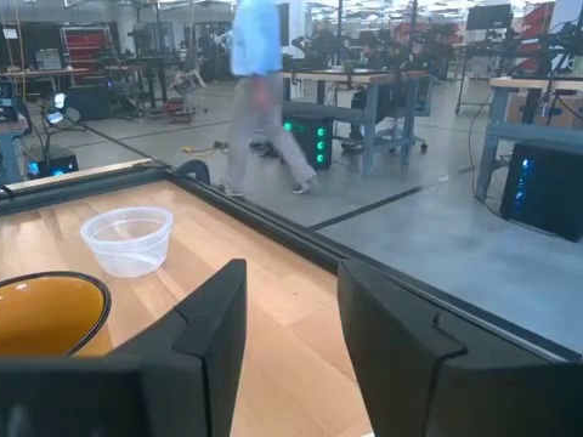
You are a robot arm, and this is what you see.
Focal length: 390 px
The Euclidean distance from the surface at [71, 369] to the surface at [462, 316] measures 0.373 m.
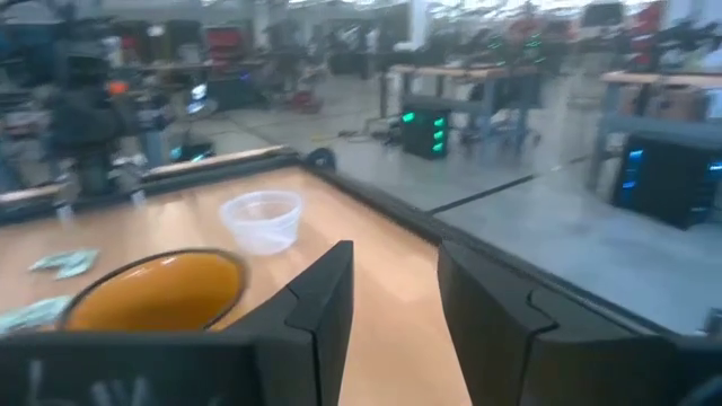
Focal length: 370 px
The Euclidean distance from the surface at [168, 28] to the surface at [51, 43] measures 4.093 m.
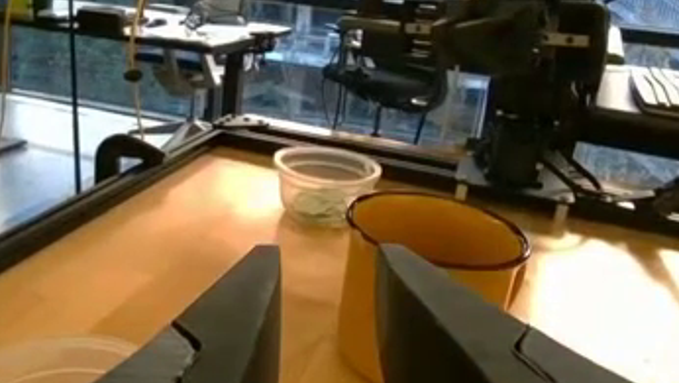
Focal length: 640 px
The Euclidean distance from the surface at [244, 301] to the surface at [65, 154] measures 3.298 m.
